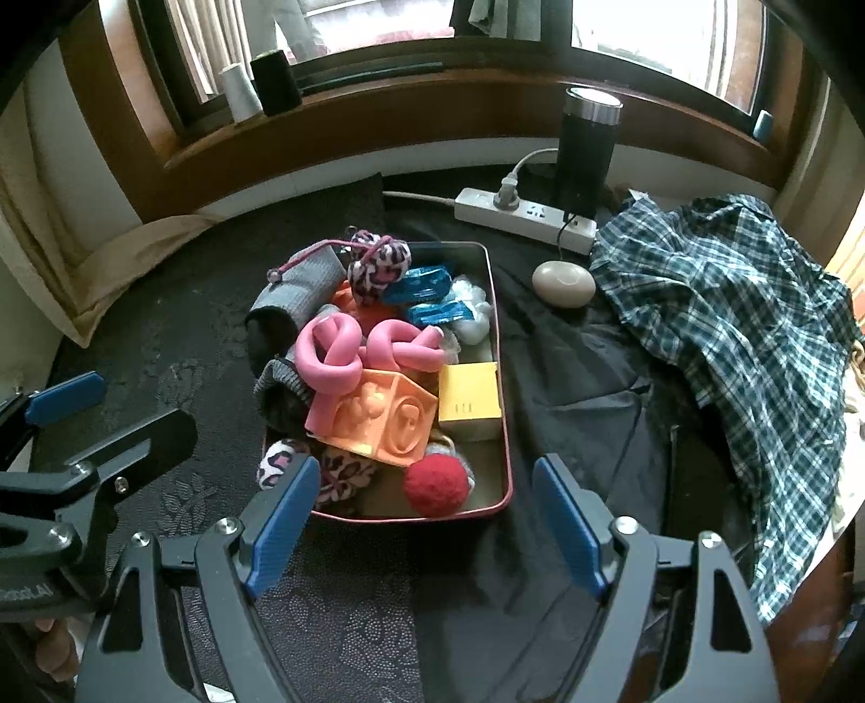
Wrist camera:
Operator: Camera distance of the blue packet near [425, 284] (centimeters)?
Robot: about 25.8cm
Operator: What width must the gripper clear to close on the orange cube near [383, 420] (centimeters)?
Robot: about 6.4cm
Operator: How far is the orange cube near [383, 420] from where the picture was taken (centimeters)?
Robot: about 19.0cm
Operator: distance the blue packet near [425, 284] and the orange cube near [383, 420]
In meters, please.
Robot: about 0.122m
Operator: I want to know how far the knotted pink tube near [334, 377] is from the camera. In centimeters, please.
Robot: about 18.7cm
